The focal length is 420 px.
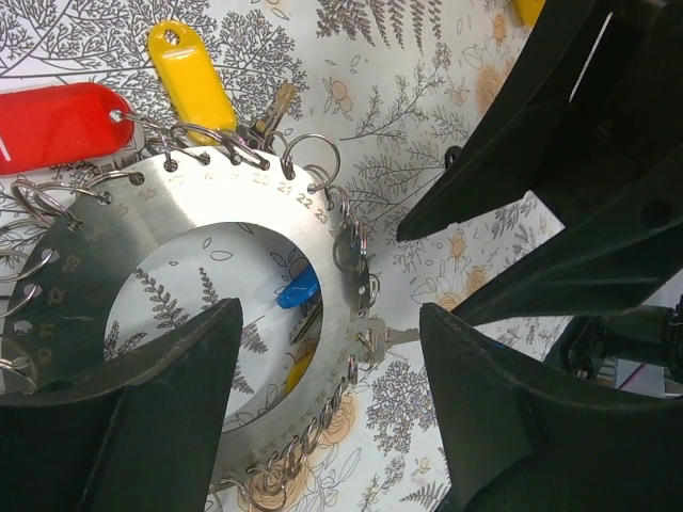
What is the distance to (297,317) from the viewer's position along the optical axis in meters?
0.202

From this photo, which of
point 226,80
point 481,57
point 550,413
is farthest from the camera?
point 481,57

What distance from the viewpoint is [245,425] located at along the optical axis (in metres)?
0.178

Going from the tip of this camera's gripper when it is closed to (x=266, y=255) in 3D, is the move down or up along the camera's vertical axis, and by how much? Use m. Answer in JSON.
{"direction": "up", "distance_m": 0.020}

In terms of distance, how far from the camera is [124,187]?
0.427 ft

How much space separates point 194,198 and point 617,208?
142 mm

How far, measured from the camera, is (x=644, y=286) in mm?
166

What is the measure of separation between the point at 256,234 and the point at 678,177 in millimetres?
152

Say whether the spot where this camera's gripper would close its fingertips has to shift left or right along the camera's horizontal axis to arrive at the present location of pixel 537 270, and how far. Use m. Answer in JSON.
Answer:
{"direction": "right", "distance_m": 0.076}

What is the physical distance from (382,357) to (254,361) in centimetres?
8.3

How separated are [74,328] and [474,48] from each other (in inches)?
11.77

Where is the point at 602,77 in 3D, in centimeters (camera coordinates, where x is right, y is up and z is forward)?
(10.8, 7.3, 16.6)

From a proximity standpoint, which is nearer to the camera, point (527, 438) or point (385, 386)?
point (527, 438)

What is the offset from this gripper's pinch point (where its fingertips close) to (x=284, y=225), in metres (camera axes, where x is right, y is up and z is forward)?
(-0.018, 0.031, 0.016)

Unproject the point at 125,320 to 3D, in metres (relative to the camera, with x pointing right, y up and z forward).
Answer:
(-0.076, -0.022, 0.152)

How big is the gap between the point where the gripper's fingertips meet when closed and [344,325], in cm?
4.6

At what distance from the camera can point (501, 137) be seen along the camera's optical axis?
16.9 centimetres

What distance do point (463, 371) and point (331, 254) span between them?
0.092m

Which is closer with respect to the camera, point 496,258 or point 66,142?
point 66,142

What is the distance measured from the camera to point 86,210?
0.126 metres

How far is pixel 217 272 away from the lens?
175mm

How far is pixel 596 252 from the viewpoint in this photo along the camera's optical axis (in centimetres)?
14.2

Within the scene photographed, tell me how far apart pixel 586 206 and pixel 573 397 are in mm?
148

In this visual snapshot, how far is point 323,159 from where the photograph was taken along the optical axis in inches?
8.27

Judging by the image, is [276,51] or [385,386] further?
[385,386]

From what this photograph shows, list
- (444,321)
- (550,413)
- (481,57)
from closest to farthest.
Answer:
(550,413)
(444,321)
(481,57)

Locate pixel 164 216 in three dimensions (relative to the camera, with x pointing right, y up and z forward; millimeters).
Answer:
(-56, 15, 139)
